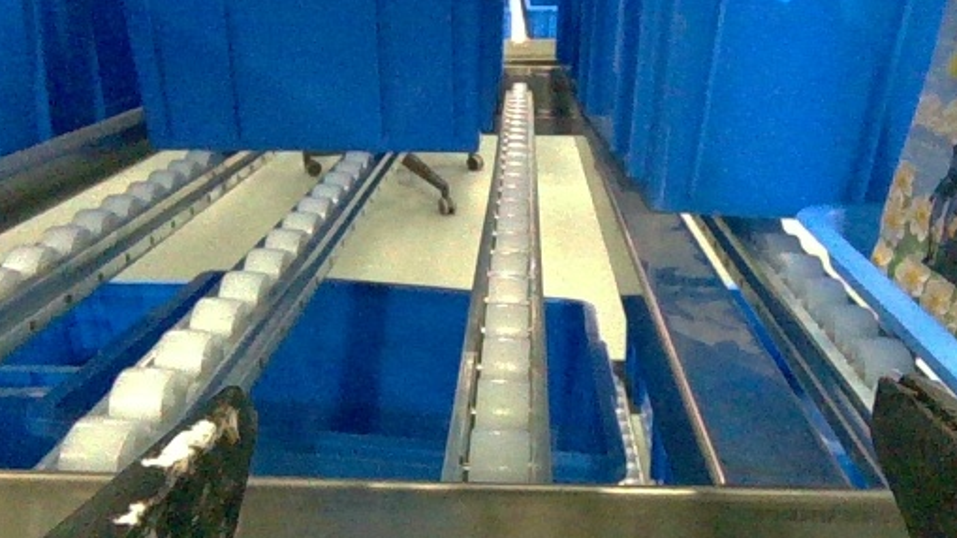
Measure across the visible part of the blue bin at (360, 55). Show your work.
True span ≈ 31.9 cm
Endpoints: (135, 53), (500, 57)
Apparent span = √((500 − 135)² + (57 − 53)²) = 365 px
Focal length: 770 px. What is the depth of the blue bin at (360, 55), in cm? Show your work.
Depth = focal length × true span ÷ apparent span = 770 × 31.9 ÷ 365 = 67.3 cm
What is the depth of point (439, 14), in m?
0.661
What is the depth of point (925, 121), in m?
0.343
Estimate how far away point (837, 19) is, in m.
0.411
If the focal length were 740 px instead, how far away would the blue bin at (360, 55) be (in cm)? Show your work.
Depth = focal length × true span ÷ apparent span = 740 × 31.9 ÷ 365 = 64.7 cm
